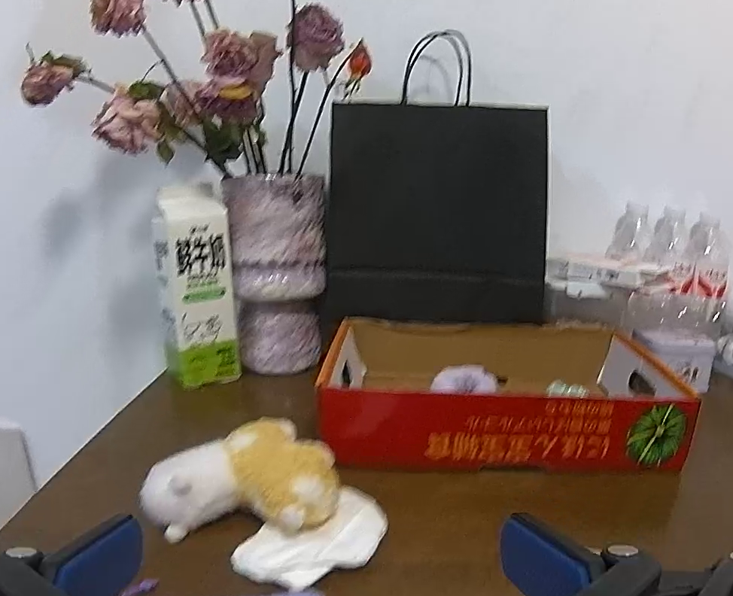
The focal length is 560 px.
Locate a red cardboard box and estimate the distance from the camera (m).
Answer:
(506, 432), 0.424 m

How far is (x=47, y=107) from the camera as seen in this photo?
2.392ft

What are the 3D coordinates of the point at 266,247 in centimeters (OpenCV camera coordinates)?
(-11.3, -5.8, 62.9)

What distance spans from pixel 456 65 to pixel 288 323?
0.407 meters

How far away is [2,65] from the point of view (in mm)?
715

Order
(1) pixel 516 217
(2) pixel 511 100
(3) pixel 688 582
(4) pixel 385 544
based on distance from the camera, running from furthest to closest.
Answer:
(2) pixel 511 100 → (1) pixel 516 217 → (4) pixel 385 544 → (3) pixel 688 582

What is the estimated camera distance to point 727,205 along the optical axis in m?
0.708

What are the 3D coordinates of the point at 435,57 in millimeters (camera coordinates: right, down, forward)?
(95, -323, 700)

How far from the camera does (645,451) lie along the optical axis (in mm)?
420

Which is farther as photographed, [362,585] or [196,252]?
[196,252]

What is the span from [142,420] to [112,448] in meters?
0.067

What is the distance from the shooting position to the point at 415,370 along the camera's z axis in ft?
2.139

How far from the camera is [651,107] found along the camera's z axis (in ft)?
2.268

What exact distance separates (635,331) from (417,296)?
295 mm

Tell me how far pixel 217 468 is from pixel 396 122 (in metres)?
0.436

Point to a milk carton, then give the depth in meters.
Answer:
(202,300), 0.615 meters

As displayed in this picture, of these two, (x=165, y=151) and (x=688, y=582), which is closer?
(x=688, y=582)

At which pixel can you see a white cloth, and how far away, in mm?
[318, 545], 315 mm

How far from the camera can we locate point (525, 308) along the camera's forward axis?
0.638m

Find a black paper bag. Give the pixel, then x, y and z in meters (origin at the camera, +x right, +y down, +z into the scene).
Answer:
[435, 214], at (0.078, -0.096, 0.633)

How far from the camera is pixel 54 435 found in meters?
0.834

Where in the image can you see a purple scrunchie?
[465,379]
